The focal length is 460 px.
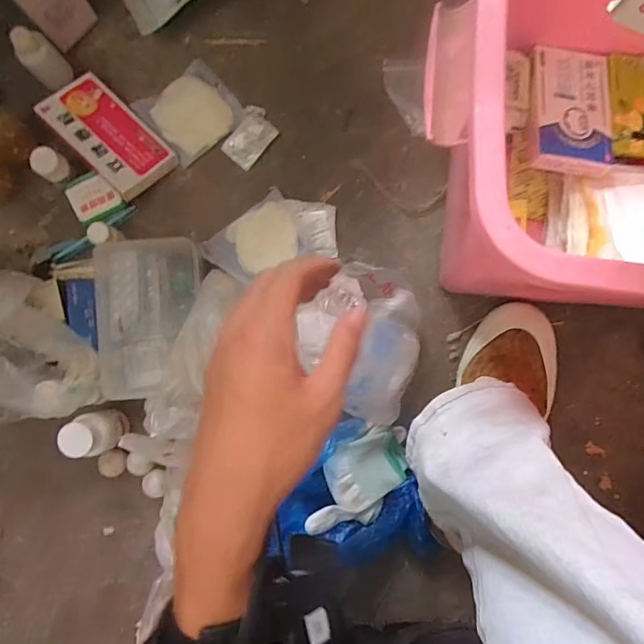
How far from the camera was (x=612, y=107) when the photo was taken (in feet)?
1.642

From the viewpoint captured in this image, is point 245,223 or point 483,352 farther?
point 245,223

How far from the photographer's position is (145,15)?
54.9cm

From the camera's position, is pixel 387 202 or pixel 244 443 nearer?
pixel 244 443

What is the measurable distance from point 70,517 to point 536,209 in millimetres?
648

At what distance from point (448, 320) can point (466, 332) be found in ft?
0.082

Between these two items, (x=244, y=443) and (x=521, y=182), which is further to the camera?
(x=521, y=182)

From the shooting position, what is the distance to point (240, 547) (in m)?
0.218

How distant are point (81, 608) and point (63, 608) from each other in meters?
0.022

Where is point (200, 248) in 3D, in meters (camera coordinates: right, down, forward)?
(-0.143, -0.085, 0.545)

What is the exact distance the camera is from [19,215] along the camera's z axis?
1.833 feet

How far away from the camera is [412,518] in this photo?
503mm

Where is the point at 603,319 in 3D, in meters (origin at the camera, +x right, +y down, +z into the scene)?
(0.326, -0.002, 0.536)

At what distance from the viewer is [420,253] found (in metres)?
0.552

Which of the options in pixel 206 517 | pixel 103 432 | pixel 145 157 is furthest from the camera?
pixel 145 157

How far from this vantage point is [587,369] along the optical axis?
540mm

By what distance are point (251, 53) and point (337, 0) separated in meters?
0.121

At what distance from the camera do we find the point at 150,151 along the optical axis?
54.3 cm

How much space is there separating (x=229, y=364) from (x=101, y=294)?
1.069 ft

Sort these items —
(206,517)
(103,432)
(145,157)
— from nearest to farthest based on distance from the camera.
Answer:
(206,517)
(103,432)
(145,157)

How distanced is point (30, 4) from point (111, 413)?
44.2 cm

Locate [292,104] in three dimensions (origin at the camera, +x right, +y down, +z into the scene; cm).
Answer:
(-3.5, -26.3, 57.1)

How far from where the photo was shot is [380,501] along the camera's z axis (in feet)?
1.685
